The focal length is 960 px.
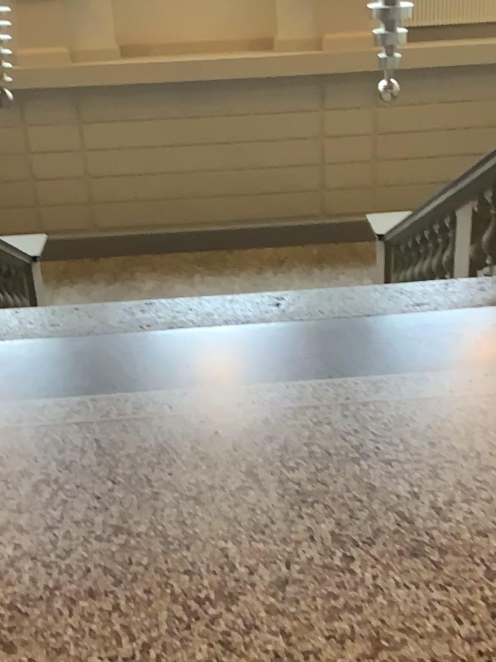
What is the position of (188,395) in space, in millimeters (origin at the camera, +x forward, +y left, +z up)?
(3235, 201, -219)

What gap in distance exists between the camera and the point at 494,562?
2.32 meters

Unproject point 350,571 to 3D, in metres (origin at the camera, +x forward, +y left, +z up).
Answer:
(2.31, -0.25, -0.59)

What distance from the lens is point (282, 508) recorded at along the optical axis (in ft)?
8.46

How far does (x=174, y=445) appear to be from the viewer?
2.93m

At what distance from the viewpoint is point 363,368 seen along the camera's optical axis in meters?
3.37

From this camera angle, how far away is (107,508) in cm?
262

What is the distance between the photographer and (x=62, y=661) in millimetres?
2076

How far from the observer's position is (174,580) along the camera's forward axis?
2312 millimetres

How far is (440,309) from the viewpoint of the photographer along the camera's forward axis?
151 inches

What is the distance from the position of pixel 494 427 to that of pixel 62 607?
143 cm

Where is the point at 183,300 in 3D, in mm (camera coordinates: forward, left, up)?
(4084, 272, 127)

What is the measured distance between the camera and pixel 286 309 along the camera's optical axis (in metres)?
3.93
